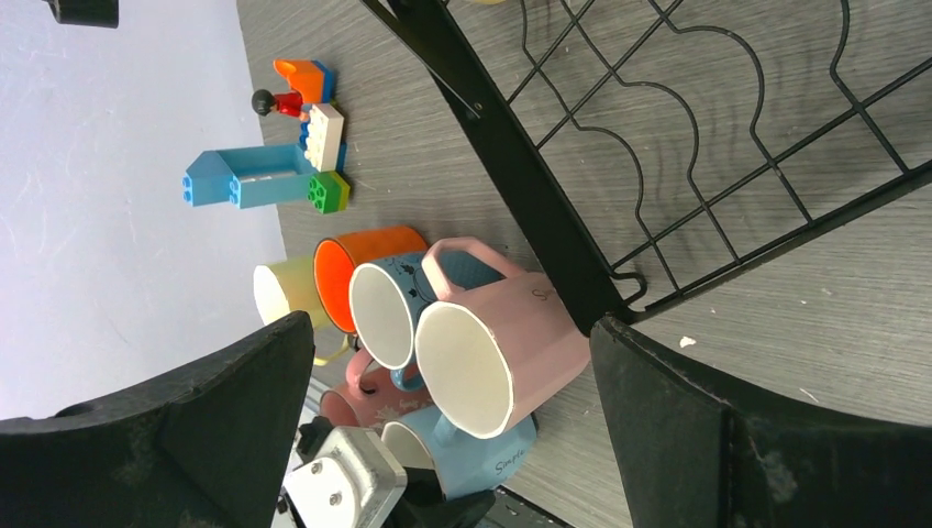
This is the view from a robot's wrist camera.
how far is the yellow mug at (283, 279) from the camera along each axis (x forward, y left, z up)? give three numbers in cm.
(45.8, 17.1, -1.0)
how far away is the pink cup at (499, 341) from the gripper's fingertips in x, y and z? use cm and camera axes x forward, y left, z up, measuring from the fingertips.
(10.2, -2.4, -2.0)
